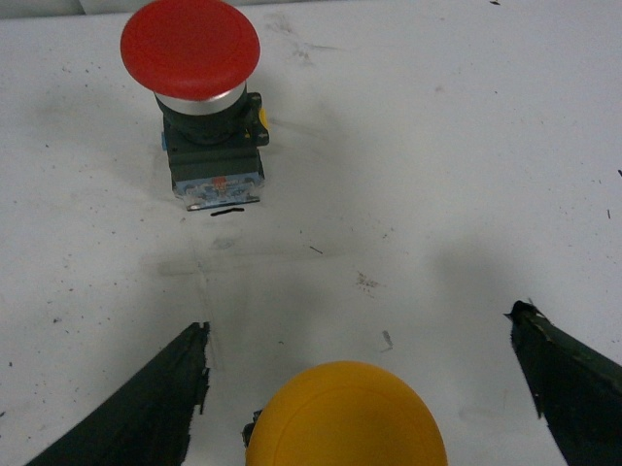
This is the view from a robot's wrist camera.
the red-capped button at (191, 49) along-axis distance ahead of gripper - 5 centimeters
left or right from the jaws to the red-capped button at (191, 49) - Left
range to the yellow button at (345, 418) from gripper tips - 3 centimeters
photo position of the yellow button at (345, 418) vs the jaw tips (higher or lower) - Lower
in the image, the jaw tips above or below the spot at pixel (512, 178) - Below
